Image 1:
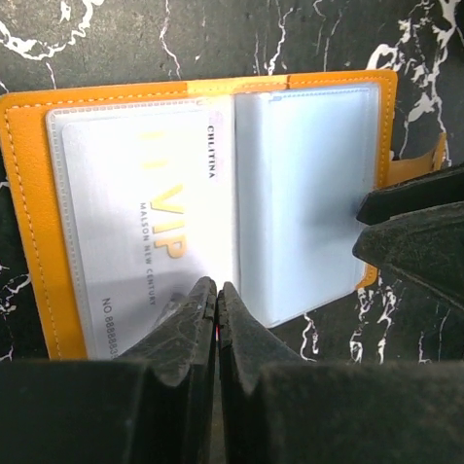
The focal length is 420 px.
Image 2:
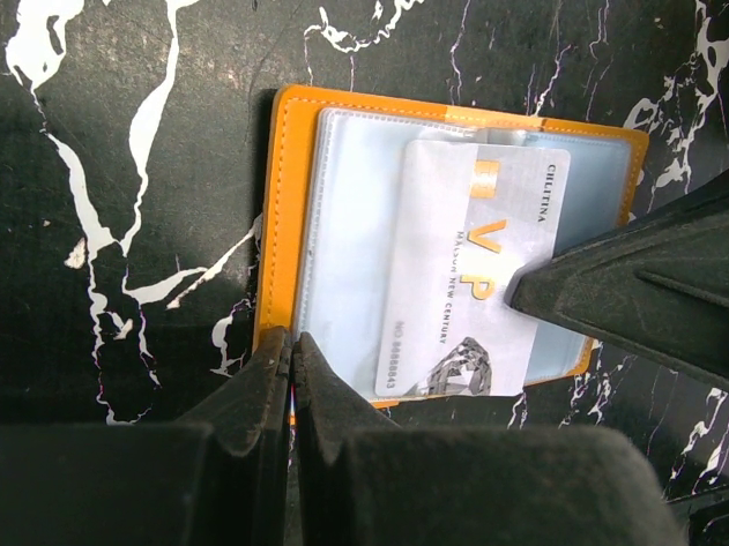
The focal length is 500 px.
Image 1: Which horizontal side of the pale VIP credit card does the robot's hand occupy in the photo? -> Right
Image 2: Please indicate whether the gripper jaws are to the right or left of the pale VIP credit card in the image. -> Left
